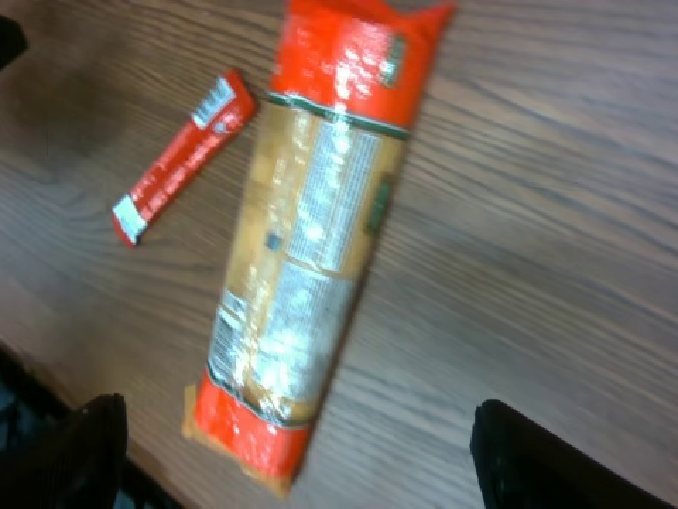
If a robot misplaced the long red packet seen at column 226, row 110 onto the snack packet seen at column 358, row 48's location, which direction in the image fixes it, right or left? left
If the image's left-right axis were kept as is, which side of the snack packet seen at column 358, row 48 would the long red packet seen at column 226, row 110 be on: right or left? left
